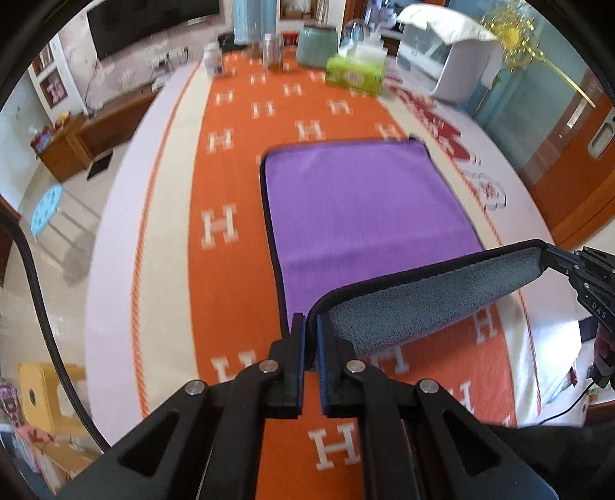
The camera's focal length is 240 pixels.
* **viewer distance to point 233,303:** 23 cm.
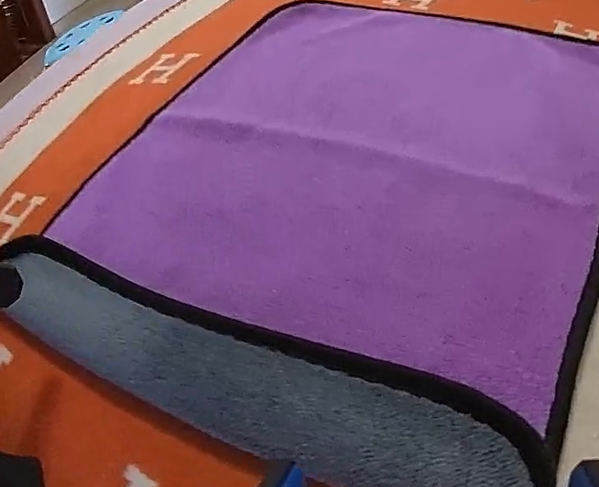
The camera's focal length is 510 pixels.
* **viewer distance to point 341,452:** 15 cm.
